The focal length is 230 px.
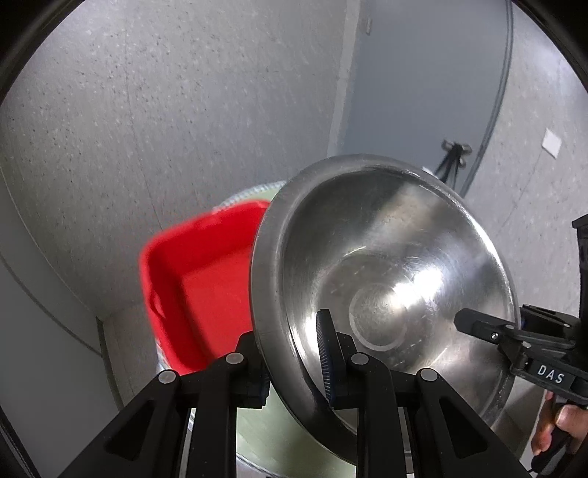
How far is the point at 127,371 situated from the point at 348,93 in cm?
209.7

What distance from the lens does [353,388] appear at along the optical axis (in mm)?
64

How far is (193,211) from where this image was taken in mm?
1087

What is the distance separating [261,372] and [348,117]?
148.2 centimetres

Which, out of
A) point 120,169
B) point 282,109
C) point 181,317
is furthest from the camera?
point 282,109

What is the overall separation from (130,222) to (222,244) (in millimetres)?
816

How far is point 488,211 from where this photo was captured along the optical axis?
74.7 centimetres

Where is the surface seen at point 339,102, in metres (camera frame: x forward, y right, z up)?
(1.137, 0.255, 0.929)

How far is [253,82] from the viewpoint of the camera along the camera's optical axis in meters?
0.796

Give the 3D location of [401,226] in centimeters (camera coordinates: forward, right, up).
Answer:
(18.0, 9.0, 2.5)

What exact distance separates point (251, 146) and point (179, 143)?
38.3 centimetres

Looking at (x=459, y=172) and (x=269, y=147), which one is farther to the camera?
(x=269, y=147)

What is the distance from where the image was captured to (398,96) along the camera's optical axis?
883mm

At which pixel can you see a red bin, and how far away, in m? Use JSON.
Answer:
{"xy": [199, 287], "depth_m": 0.382}

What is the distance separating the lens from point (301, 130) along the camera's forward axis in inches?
45.78

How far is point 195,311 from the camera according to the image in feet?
1.147

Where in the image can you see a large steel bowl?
[386,276]

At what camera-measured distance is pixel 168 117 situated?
2.261 ft

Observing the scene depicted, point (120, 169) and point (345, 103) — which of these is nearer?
point (120, 169)
